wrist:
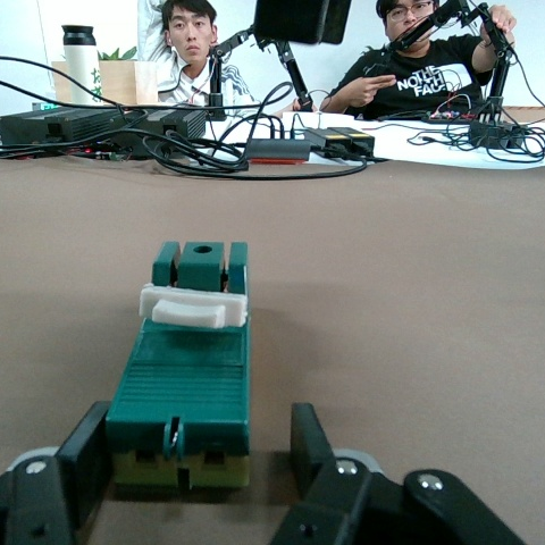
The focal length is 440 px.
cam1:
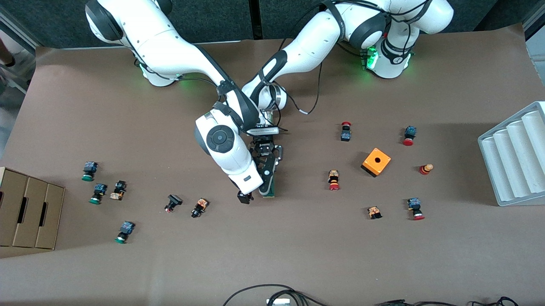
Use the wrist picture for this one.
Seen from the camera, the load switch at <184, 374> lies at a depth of 5.8 in.
